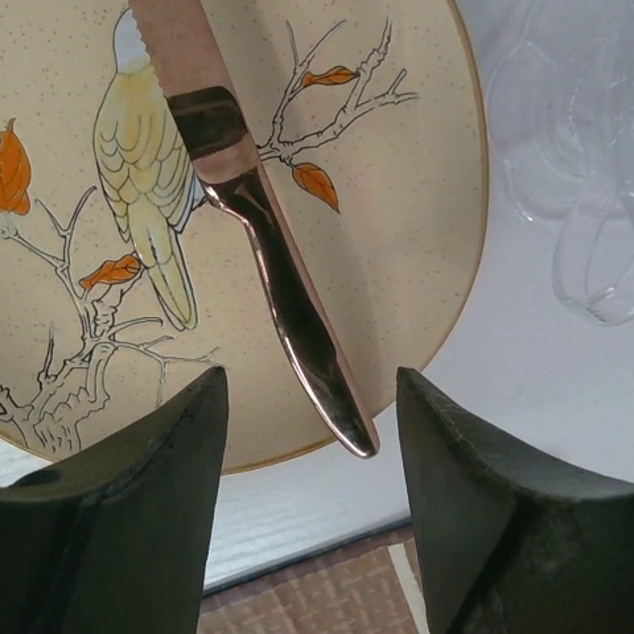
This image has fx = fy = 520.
what's the forward distance to the bird-painted plate at (31, 316) from the fingertips along the approach axis
Answer in m. Answer in JSON. Answer: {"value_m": 0.033}
How far is the knife at (175, 27) from me, looking through this camera? Answer in m. Answer in JSON. Answer: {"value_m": 0.141}
Is the bird-painted plate at (31, 316) left or right of the gripper, and by how much? Answer in m. Answer in JSON. Positive means left. Answer: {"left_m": 0.097}
Must the jaws be moved left so they line up with the knife at (175, 27)? Answer in JSON. Answer: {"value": true}
